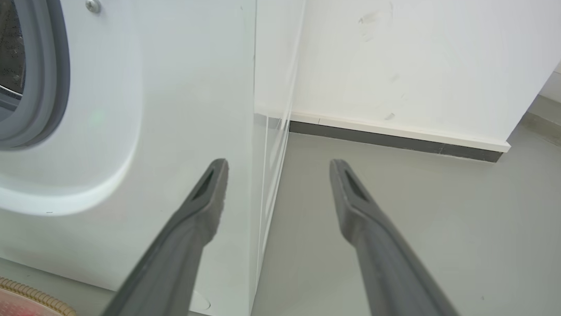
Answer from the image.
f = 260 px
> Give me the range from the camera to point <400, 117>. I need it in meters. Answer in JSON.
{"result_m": 0.770}
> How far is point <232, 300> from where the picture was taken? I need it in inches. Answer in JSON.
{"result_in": 13.7}
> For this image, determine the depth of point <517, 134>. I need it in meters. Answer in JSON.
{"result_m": 0.949}
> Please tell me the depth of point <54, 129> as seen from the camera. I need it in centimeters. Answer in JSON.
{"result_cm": 21.8}
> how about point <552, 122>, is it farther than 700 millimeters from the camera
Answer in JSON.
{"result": true}
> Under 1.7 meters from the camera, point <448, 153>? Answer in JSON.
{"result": true}
